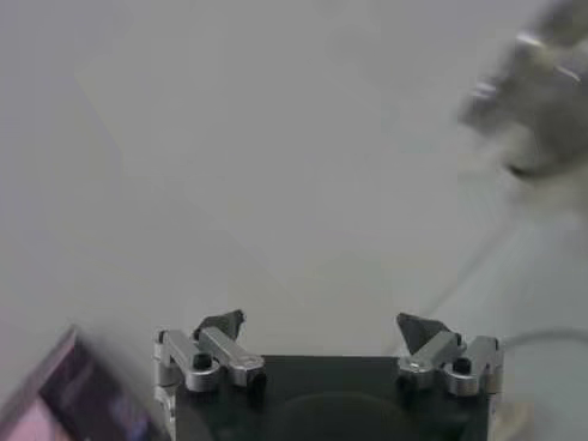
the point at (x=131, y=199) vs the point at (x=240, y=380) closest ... the point at (x=240, y=380)
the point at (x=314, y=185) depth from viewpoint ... 68.3 centimetres
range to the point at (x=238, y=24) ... 68.5 centimetres
